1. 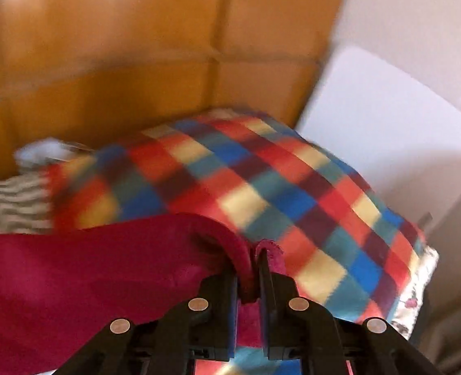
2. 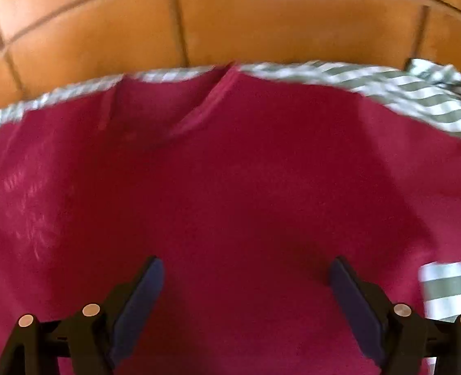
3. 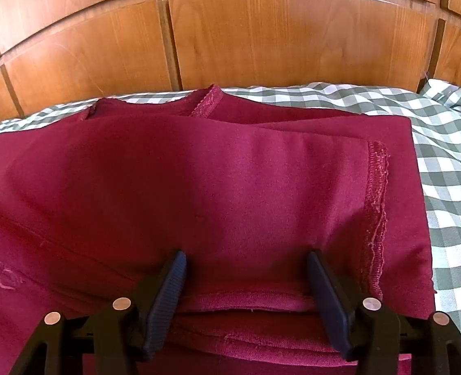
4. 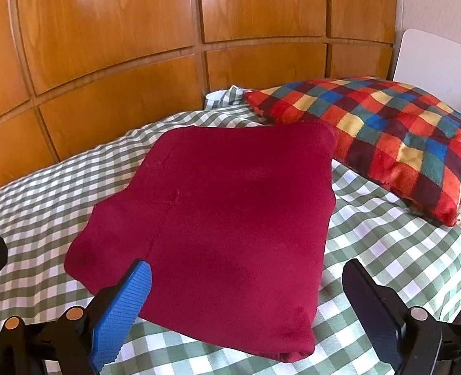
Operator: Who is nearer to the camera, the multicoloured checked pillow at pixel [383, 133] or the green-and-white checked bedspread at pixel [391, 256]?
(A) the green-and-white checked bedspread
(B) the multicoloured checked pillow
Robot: A
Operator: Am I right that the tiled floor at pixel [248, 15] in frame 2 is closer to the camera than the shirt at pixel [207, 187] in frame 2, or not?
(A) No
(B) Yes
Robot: A
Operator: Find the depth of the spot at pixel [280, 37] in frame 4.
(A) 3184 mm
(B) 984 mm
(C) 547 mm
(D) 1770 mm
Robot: C
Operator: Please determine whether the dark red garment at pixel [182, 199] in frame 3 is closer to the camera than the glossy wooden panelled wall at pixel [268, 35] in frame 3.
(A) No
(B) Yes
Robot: B
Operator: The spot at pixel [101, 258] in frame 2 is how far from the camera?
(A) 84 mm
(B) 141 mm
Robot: B
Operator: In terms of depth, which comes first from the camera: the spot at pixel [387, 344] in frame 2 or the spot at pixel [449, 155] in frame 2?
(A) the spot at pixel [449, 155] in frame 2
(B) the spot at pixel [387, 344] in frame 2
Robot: B
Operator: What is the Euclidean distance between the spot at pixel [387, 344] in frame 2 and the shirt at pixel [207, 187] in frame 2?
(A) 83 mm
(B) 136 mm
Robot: B
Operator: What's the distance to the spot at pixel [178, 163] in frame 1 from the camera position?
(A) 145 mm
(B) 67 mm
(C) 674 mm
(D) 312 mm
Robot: D
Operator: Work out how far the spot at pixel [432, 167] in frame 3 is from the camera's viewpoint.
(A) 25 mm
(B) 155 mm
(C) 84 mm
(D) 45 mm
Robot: B
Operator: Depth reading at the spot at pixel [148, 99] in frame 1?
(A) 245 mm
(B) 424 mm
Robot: B
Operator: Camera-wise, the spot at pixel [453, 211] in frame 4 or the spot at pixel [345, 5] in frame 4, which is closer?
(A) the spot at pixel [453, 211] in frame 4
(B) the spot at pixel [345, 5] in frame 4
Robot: A
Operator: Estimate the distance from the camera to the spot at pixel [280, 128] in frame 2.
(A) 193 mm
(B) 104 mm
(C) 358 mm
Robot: A
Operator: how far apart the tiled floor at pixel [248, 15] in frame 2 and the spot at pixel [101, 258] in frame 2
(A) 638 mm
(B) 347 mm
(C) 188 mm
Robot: B
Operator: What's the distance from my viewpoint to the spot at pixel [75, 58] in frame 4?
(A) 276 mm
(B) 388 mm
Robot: B
